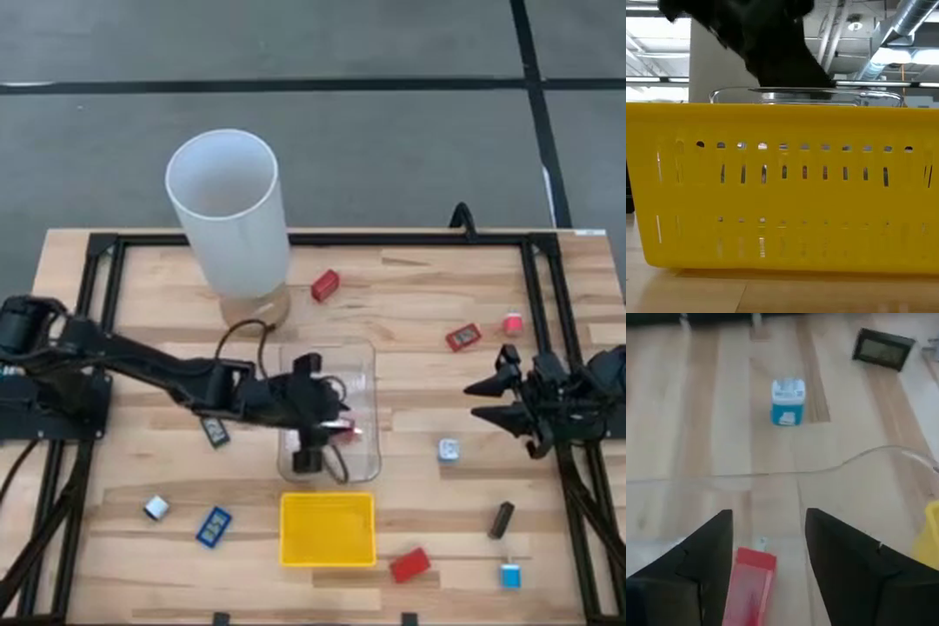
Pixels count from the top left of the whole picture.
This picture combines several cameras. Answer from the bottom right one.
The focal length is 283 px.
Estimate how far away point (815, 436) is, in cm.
30.4
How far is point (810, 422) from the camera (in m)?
0.316
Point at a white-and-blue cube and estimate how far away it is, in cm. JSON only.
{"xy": [787, 402], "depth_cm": 28.7}
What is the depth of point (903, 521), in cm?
24.4
